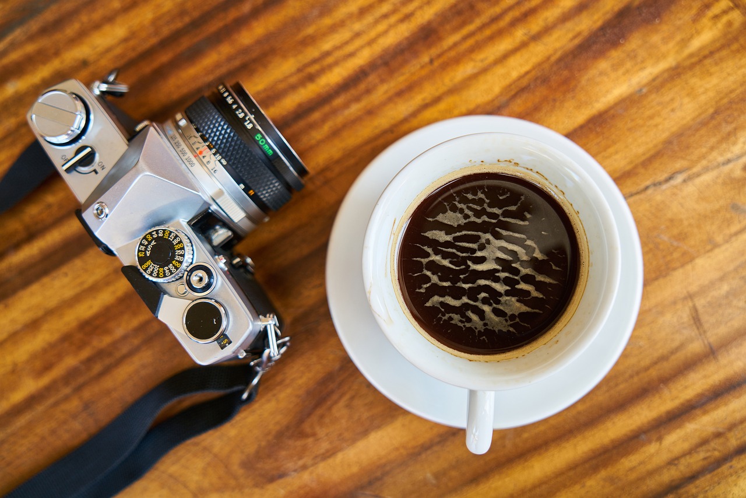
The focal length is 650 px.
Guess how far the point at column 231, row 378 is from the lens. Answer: I'd estimate 311 millimeters.
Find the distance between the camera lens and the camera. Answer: Estimated at 278 millimeters.
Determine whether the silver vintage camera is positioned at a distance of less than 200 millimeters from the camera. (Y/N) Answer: N
